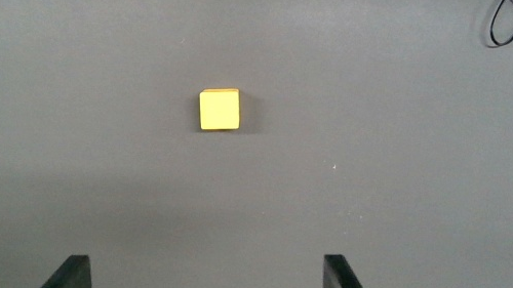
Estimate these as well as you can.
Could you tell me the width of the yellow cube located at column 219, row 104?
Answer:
Close to 5 centimeters.
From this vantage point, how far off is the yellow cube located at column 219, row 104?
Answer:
I'd say 53 centimeters.
